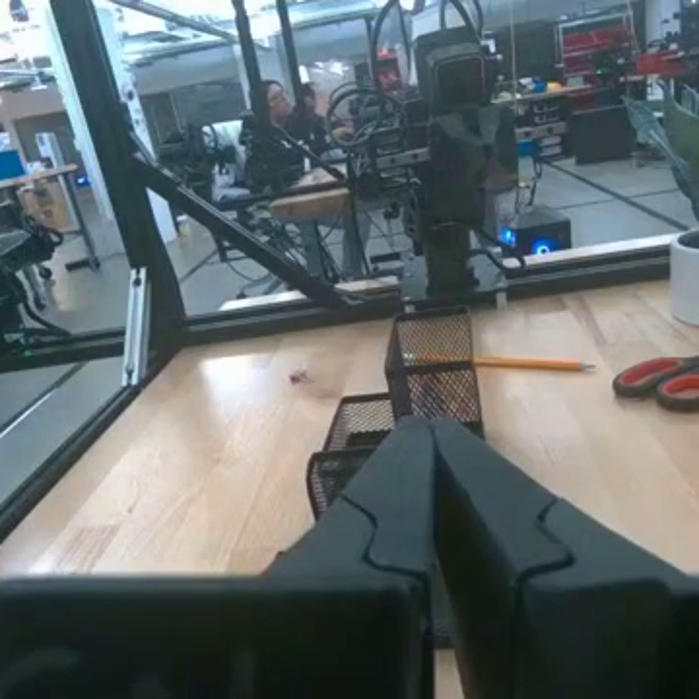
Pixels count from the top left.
**Question:** Right or left: which direction should I push the red-handled scissors to widen its gap from the photo's centre line?
**Answer:** right

**Question:** To bring the red-handled scissors and the gripper together by moving only the gripper, which way should it go in the camera view: left or right?
**Answer:** right

